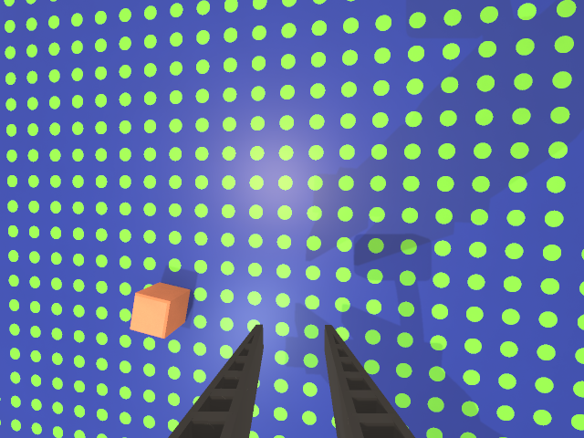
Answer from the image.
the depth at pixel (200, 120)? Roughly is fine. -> About 21 cm from the camera.
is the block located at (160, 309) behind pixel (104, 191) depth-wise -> No.
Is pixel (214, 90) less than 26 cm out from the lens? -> Yes.
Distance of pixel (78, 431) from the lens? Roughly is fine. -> It's 23 cm away.
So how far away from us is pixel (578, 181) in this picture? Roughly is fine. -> The camera is 17 cm from pixel (578, 181).
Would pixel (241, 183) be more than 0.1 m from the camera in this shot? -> Yes.
